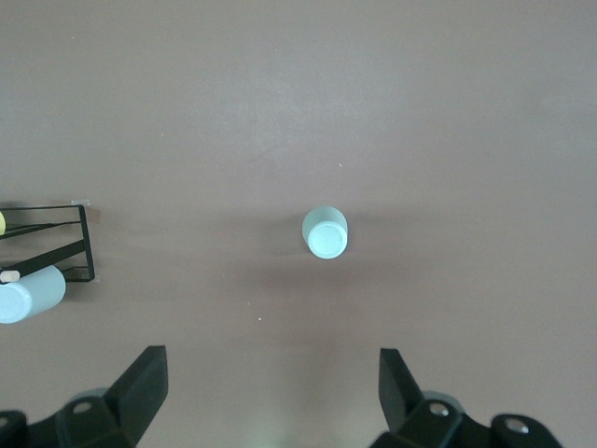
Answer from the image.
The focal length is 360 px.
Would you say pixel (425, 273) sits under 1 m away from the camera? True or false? true
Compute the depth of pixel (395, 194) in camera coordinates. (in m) Maybe 0.585 m.
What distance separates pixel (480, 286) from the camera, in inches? 24.2 in, roughly.
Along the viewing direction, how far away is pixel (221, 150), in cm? 57.5 cm or so.
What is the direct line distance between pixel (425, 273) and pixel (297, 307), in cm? Around 22.8 cm.
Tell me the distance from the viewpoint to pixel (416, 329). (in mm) About 633 mm.
